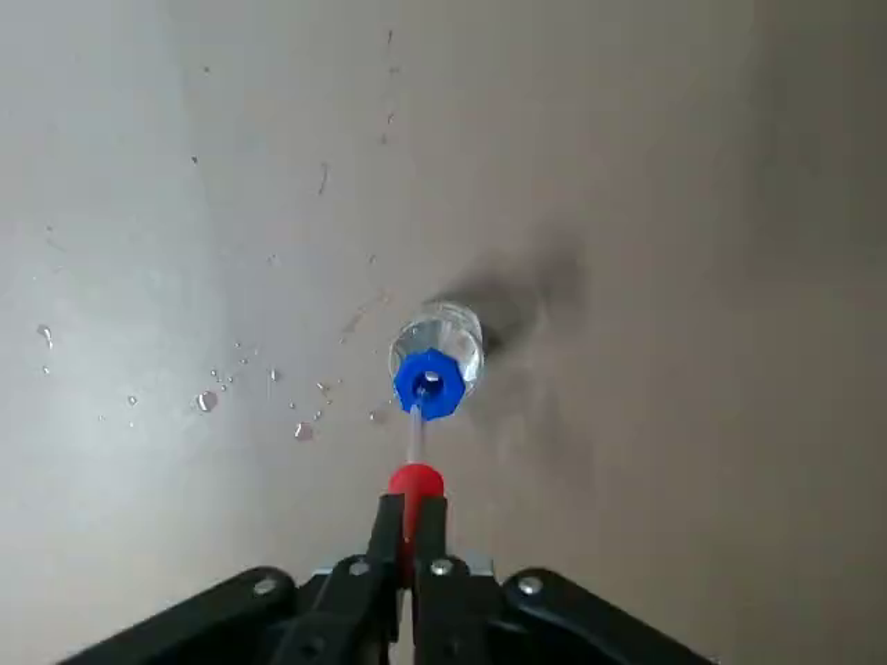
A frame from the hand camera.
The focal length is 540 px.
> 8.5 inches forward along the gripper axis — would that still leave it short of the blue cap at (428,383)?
no
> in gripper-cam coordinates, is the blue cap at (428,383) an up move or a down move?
up
